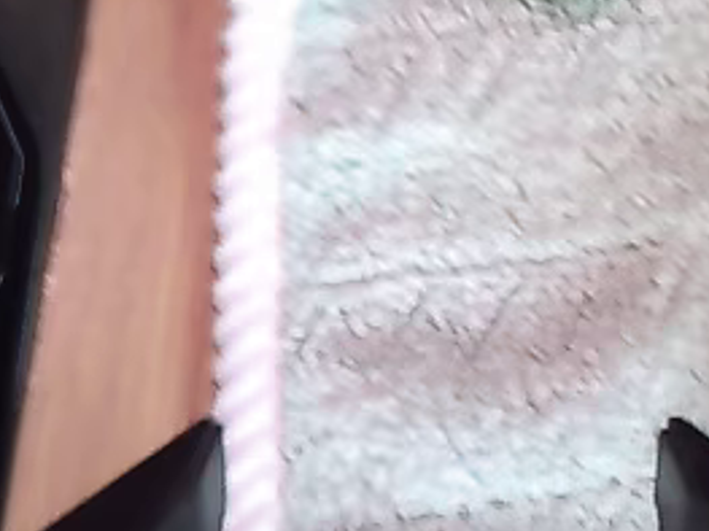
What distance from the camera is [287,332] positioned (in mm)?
203

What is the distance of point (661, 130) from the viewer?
229mm

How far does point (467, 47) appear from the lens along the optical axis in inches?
8.69

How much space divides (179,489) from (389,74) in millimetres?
118

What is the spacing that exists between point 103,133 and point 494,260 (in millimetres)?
71

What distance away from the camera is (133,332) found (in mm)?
196

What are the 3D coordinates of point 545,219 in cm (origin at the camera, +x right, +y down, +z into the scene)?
(3.5, -0.8, 22.0)

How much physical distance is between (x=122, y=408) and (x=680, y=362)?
101 mm

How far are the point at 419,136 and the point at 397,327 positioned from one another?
0.034 metres

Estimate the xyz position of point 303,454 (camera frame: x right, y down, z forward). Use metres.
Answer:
(-0.008, 0.031, 0.200)

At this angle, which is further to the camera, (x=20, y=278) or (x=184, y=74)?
(x=20, y=278)

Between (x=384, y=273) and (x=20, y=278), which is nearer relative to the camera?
(x=384, y=273)

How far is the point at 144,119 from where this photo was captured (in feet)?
0.662

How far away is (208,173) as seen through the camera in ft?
0.667

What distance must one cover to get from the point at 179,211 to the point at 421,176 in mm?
43

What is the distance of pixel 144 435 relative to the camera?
0.194m

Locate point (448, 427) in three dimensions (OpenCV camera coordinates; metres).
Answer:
(0.016, 0.027, 0.208)

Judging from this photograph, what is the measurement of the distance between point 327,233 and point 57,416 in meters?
0.052

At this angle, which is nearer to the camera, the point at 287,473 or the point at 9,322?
the point at 287,473

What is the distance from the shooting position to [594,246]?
0.727 ft

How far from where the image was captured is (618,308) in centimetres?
22.1
